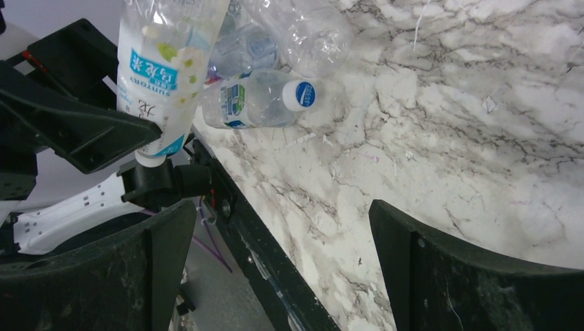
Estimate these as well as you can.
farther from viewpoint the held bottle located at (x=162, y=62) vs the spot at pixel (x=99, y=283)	The held bottle located at (x=162, y=62).
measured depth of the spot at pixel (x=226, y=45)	40 cm.
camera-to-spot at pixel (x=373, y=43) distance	26 cm.
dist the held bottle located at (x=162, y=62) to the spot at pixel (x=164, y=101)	3 cm.
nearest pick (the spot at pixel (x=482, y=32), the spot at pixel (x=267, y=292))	The spot at pixel (x=482, y=32).
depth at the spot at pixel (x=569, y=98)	16 cm.
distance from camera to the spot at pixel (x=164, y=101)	22 cm.
